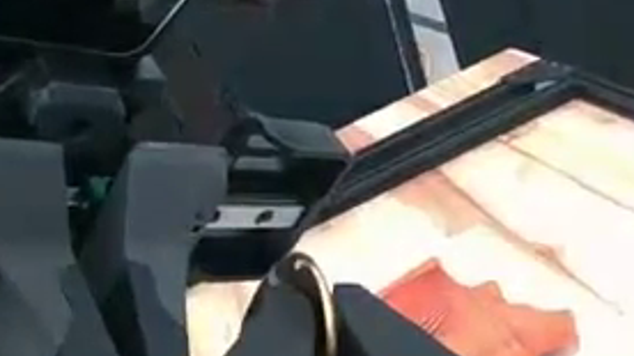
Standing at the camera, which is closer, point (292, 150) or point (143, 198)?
point (143, 198)

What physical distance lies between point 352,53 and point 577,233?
1.06 meters

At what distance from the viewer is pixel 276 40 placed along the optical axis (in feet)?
5.16

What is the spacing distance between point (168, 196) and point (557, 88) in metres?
0.73

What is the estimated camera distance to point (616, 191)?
2.198 feet

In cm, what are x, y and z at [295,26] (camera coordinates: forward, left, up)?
(157.8, 5.0, 31.9)

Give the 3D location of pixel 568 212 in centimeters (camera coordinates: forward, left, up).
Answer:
(66.5, -21.4, -3.0)

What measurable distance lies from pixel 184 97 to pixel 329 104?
1.47 m

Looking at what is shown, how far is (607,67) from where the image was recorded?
1.84 m

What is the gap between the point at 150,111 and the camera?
7.40 inches

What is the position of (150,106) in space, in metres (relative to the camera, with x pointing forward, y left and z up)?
(0.188, 0.043, 0.018)

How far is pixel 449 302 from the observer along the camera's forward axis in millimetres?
582

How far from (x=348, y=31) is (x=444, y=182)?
0.92 m

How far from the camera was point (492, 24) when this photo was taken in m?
1.73

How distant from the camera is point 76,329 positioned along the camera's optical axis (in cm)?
14.2

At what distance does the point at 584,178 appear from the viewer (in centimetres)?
70.1

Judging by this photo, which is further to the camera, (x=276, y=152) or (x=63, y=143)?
(x=276, y=152)

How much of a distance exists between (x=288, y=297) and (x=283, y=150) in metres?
0.12

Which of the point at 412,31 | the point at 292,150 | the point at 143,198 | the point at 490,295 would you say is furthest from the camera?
the point at 412,31

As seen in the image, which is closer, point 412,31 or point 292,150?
point 292,150

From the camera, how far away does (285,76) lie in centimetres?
161.0

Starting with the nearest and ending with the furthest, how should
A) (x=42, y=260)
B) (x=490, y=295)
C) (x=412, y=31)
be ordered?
(x=42, y=260) → (x=490, y=295) → (x=412, y=31)

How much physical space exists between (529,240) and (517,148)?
0.16 metres
